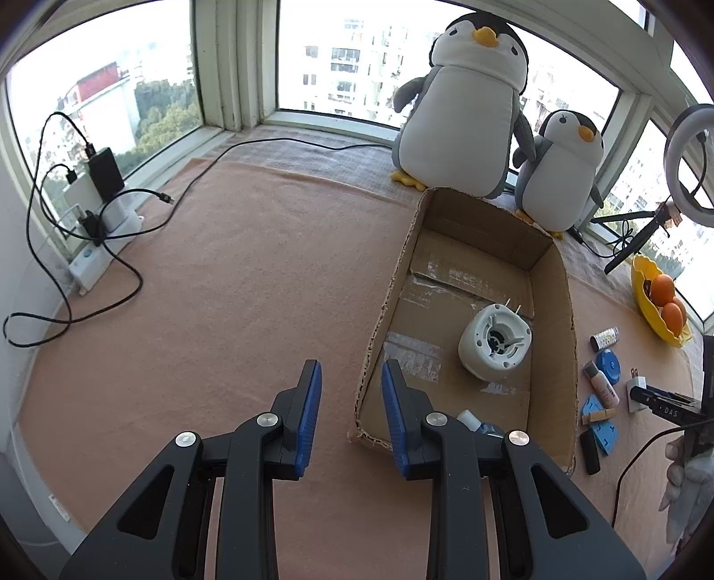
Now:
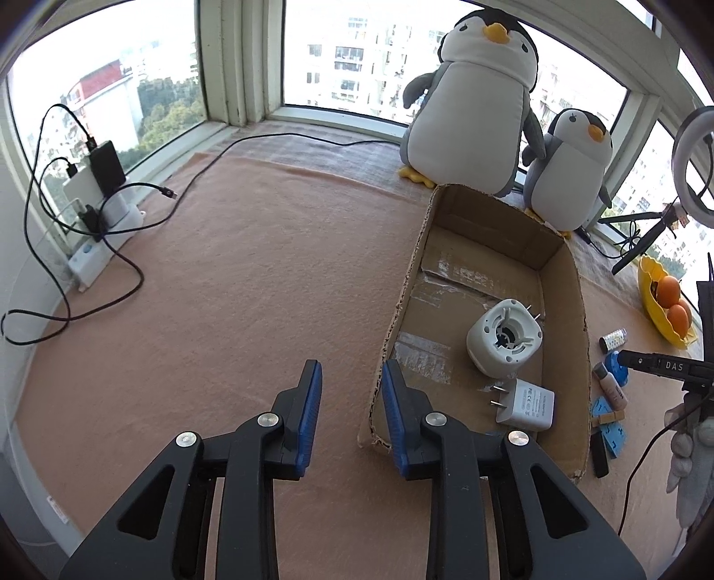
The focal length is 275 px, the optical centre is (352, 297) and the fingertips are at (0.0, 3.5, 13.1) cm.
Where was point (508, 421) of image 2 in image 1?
[496, 418]
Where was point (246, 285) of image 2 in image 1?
[241, 288]
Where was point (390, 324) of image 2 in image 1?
[376, 325]
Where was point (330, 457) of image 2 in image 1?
[322, 452]
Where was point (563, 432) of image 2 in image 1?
[552, 429]
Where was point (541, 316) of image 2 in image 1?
[530, 315]
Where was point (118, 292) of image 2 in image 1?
[117, 295]
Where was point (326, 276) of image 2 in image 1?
[319, 279]
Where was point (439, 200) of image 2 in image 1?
[427, 203]
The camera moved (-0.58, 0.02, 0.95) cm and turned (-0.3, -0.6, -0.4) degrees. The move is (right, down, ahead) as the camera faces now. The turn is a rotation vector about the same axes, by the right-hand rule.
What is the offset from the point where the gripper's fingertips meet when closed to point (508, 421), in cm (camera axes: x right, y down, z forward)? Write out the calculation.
Match in image 1: (496, 418)
Lens distortion: too large to triangulate
Estimated depth ≈ 16.9 cm
Right of the camera ≈ 11.9 cm
Down from the camera ≈ 9.4 cm
From the fingertips = (right, down, depth) - fingertips = (11.9, 9.4, 16.9) - (0.0, 3.5, 13.1) = (11.9, 5.9, 3.8) cm
If I closed now, would that point be between the fingertips? no
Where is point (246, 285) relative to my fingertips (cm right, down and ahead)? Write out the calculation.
Match in image 1: (241, 288)
Lens distortion: small
Without the rotation = (241, 288) rotated by (0.3, 0.6, 0.4) degrees = (244, 286)
Shift in x = 244 - 246 = -2 px, too small to triangulate
Estimated depth ≈ 24.0 cm
Right of the camera ≈ -9.8 cm
Down from the camera ≈ -1.1 cm
From the fingertips = (right, down, depth) - fingertips = (-9.8, -1.1, 24.0) - (0.0, 3.5, 13.1) = (-9.8, -4.6, 10.9) cm
If I closed now, would that point be between the fingertips? no
